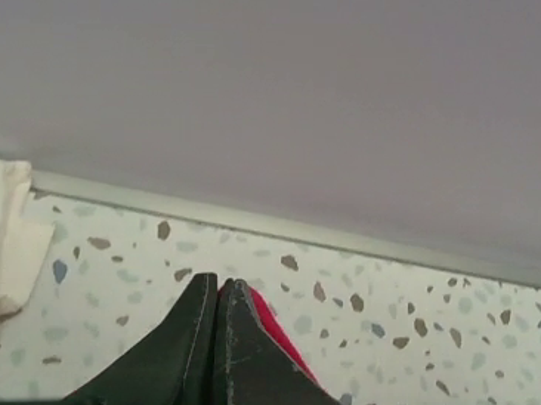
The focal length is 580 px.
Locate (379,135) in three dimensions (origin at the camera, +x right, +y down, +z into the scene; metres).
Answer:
(0.093, -0.058, 0.496)

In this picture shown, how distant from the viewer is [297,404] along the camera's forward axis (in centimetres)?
7.5

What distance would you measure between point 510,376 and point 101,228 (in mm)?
433

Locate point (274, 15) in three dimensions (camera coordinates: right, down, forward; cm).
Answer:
(0.2, -12.8, 39.1)

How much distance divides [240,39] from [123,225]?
222mm

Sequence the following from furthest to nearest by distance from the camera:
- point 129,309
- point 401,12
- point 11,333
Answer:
point 129,309
point 11,333
point 401,12

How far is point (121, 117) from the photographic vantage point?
48.7 centimetres

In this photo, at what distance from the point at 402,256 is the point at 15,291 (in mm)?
388

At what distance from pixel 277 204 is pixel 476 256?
0.244 metres

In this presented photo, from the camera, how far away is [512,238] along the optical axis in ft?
2.094

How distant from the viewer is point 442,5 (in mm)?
380

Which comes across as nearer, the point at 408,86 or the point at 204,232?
the point at 408,86

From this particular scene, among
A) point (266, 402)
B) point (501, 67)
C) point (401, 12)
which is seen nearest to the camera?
point (266, 402)

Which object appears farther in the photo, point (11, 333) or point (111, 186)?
point (111, 186)

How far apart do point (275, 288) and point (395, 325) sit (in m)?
0.128

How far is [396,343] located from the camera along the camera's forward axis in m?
0.568

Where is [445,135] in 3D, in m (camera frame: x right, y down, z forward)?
(0.148, -0.057, 0.493)

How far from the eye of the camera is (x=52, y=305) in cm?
47.8

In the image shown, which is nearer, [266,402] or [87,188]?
[266,402]

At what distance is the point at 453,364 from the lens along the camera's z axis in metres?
0.576

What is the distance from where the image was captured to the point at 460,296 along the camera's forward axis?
2.049ft

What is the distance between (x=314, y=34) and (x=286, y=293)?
0.257 meters

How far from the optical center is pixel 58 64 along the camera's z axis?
17.19 inches
